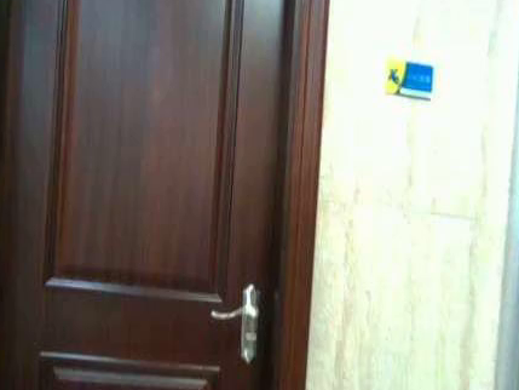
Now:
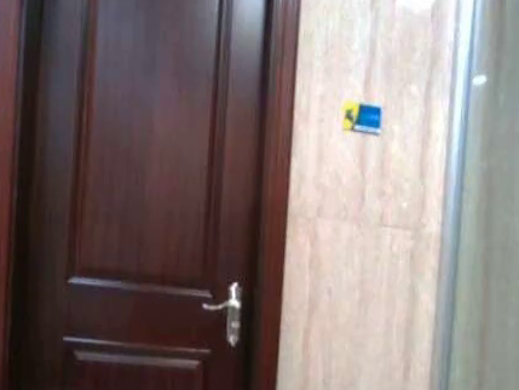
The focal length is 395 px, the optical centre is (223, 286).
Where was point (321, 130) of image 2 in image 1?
[358, 94]
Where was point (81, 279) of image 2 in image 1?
[62, 281]
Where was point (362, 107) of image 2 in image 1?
[410, 66]
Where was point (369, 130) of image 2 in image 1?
[418, 94]
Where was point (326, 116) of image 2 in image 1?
[365, 77]
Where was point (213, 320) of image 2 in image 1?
[224, 331]
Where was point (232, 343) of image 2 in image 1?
[247, 359]
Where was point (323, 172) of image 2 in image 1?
[361, 147]
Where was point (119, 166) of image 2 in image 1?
[108, 142]
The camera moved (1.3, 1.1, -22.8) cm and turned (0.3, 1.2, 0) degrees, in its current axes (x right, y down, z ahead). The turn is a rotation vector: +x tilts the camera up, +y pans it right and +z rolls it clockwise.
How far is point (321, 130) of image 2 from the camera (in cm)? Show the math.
In image 1: (358, 94)
Lens distortion: small, but non-square pixels can throw off triangulation
Depth ~ 118.1 cm
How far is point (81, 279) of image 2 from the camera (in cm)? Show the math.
In image 1: (62, 281)
Lens distortion: small
Without the rotation = (62, 281) rotated by (-0.3, -1.2, 0) degrees = (52, 283)
Shift in x = 52 - 81 = -29 px
Pixels from centre = 52 - 223 = -171 px
Depth = (focal length * move right - pixels from centre * move ahead) / shift = (395 * 1.3 - (-171) * (-22.8)) / (-29) = (513.5 - 3898.8) / (-29) = -3385.3 / (-29) = 116.7 cm
